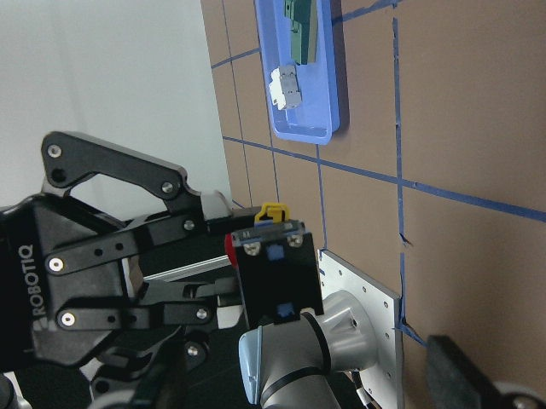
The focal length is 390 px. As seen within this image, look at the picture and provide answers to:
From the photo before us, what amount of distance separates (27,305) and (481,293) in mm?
471

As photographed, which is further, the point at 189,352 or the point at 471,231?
the point at 471,231

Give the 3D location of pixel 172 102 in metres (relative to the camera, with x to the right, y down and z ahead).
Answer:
(-0.449, -0.426, 1.685)

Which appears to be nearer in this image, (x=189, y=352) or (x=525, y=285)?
(x=189, y=352)

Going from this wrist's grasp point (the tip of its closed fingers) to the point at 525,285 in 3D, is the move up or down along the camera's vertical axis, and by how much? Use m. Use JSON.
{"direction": "down", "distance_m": 0.029}

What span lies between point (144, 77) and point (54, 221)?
162.0 centimetres

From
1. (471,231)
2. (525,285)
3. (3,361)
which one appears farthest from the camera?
(471,231)

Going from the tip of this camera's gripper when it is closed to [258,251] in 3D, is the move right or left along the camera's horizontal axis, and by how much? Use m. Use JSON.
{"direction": "left", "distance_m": 0.018}

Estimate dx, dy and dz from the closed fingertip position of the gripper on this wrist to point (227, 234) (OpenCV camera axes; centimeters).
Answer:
(-3.3, -4.6, 1.5)

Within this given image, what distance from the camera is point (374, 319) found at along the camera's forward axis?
2.305ft

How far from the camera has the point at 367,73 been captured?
0.579m

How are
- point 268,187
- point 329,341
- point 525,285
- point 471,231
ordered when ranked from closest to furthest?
point 525,285 < point 471,231 < point 329,341 < point 268,187

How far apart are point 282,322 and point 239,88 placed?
3.468 ft

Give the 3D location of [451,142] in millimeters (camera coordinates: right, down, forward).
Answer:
(205, -70, 464)

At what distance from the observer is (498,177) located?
1.368 ft

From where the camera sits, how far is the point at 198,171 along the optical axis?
5.869 feet

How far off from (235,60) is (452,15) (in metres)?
0.780

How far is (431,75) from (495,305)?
0.924ft

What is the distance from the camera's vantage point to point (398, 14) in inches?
19.47

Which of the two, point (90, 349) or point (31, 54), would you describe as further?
point (31, 54)

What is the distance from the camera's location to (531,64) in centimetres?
35.7

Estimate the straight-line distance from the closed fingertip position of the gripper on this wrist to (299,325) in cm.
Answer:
55.9

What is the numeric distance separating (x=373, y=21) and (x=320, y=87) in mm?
181

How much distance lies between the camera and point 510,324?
0.444 metres

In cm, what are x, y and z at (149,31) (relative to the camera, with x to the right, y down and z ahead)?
(-51.8, -69.0, 159.2)

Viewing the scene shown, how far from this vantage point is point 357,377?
2.661 ft

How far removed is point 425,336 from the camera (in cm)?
59.5
